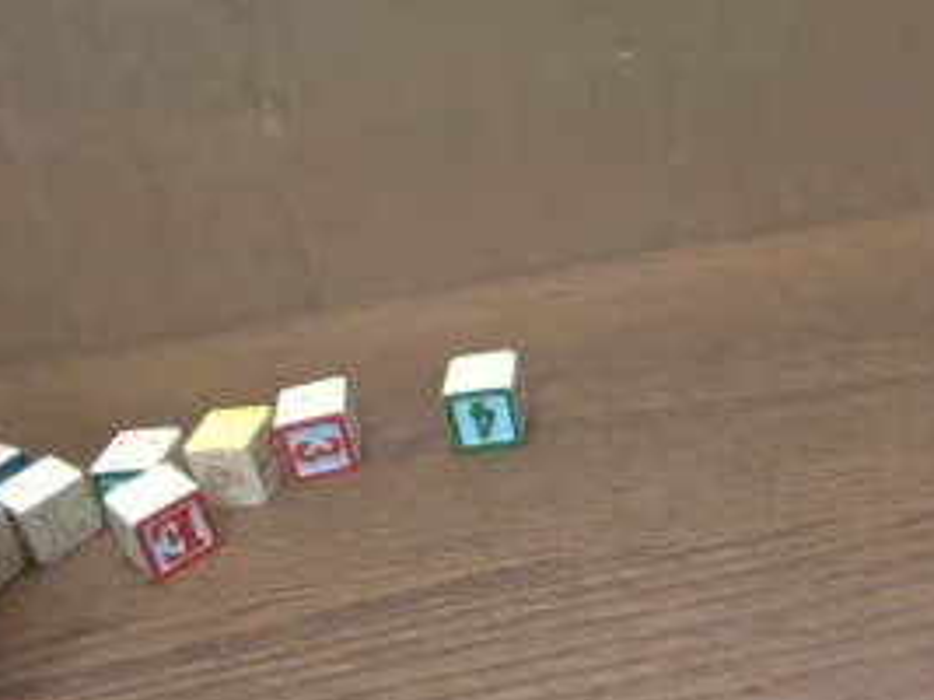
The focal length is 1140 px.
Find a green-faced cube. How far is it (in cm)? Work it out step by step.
Location: (484, 414)
Opposite edges: (477, 353), (489, 451)
Apparent span = √((489 − 477)² + (451 − 353)²) = 99 px
Real span ≈ 4.1 cm
Depth = focal length × real span ÷ apparent span = 1140 × 4.1 ÷ 99 = 47.2 cm
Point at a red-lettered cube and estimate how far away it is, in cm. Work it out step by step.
Location: (159, 505)
Opposite edges: (139, 476), (188, 568)
Apparent span = √((188 − 139)² + (568 − 476)²) = 104 px
Real span ≈ 4.2 cm
Depth = focal length × real span ÷ apparent span = 1140 × 4.2 ÷ 104 = 46.0 cm
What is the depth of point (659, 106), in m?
0.60
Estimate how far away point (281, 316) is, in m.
0.66
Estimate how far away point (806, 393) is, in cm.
47.4
